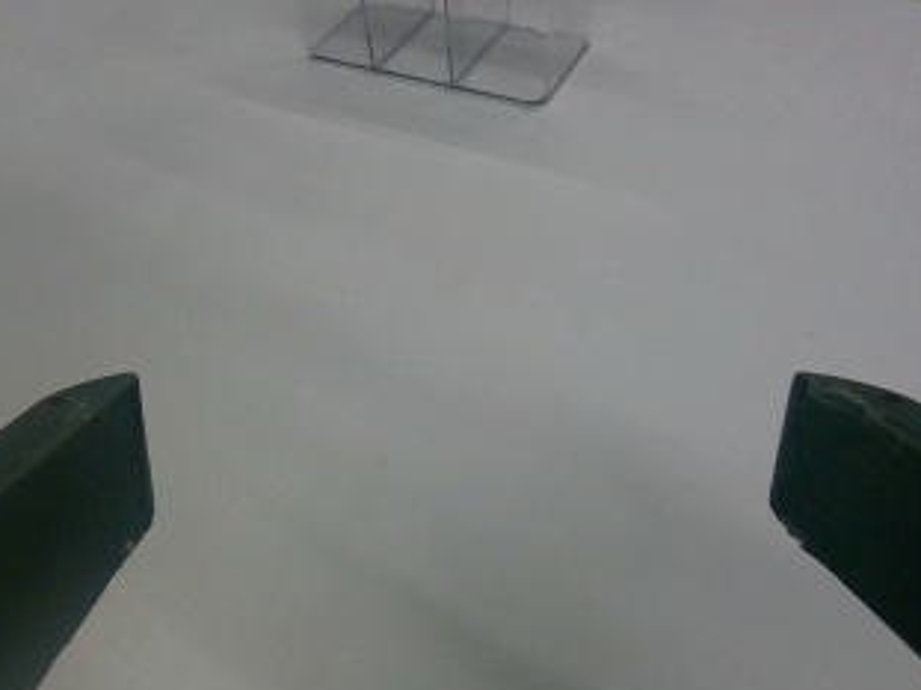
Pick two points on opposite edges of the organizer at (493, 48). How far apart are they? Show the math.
Physical size ~ 13.4 cm
Edge pixels: (309, 51), (584, 51)
Apparent size = 584 - 309 = 275 px
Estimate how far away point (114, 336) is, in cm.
22.8
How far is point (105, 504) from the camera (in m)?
0.08
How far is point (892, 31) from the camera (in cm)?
27.3
